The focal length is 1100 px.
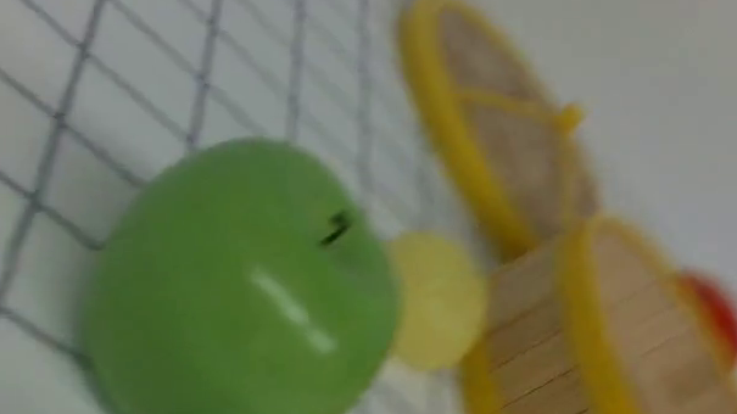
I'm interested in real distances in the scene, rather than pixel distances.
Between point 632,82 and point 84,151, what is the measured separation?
626 mm

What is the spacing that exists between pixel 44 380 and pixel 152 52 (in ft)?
0.508

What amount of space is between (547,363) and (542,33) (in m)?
0.448

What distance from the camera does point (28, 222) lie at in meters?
0.281

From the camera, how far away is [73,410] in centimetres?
25.7

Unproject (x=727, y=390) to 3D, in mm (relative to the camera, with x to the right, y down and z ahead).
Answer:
(199, 102, 604)

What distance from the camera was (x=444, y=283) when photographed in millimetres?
414

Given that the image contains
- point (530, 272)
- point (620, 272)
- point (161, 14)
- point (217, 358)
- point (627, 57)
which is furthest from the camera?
point (627, 57)

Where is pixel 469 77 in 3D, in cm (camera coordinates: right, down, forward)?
(5.8, -7.4, 64.0)

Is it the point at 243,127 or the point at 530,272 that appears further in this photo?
the point at 530,272

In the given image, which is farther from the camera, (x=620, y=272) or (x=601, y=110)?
(x=601, y=110)

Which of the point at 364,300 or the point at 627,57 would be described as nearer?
the point at 364,300

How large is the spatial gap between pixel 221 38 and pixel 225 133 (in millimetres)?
56

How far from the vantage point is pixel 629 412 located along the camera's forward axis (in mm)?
420

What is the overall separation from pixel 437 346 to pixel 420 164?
13.2 centimetres

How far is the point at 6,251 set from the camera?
26.8 centimetres

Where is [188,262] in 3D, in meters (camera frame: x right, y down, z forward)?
(-0.042, 0.013, 0.254)

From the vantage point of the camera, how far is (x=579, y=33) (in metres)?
0.845

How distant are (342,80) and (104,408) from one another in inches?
10.39

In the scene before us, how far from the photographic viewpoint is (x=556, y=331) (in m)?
0.450

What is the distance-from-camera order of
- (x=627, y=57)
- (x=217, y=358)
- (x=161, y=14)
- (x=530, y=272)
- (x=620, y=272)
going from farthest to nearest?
(x=627, y=57) → (x=620, y=272) → (x=530, y=272) → (x=161, y=14) → (x=217, y=358)

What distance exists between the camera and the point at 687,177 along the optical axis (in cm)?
91.6

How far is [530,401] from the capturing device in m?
0.442
